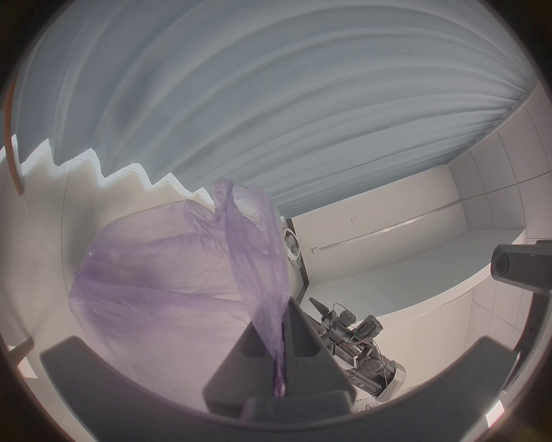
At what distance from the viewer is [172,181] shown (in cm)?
59.8

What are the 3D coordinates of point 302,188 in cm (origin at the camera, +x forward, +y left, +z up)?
(110.2, -20.1, 24.7)

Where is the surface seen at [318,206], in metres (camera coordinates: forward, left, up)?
(1.838, -0.547, 0.188)

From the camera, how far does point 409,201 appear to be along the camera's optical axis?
162.3cm

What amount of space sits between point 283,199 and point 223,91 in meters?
0.962

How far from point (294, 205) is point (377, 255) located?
4.760 ft

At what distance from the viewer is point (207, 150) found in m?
0.511

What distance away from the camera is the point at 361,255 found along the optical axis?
1908 millimetres

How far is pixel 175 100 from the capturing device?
273 mm

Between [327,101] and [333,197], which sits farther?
[333,197]

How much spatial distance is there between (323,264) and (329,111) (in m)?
1.993

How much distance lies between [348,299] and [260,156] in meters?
1.643

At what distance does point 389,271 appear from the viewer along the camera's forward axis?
164.4 cm

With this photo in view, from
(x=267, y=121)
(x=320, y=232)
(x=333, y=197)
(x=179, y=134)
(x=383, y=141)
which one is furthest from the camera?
(x=320, y=232)

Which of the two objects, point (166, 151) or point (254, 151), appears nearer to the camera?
point (166, 151)

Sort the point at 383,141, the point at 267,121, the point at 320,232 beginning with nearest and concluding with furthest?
the point at 267,121 → the point at 383,141 → the point at 320,232

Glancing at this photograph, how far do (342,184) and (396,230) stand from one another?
4.226 ft

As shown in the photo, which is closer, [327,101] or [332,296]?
[327,101]

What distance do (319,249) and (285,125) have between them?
1.855 m

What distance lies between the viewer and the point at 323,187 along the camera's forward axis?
1.166 m

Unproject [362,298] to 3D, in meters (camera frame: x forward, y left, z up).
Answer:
(1.355, -0.940, -0.828)

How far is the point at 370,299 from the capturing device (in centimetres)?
128.5

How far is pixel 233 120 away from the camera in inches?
14.15
